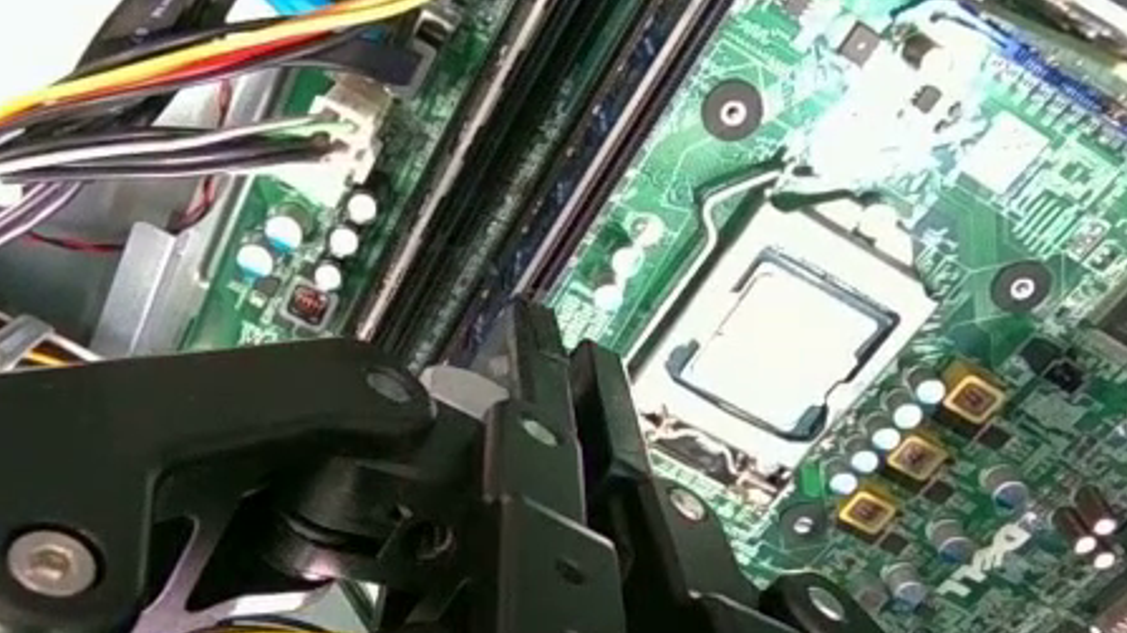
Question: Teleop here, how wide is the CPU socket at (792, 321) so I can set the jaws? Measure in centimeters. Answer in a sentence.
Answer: The CPU socket at (792, 321) is roughly 5.5 centimeters across.

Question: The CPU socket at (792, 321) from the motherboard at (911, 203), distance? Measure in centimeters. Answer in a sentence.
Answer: Going straight from the CPU socket at (792, 321) to the motherboard at (911, 203) covers 3.4 centimeters.

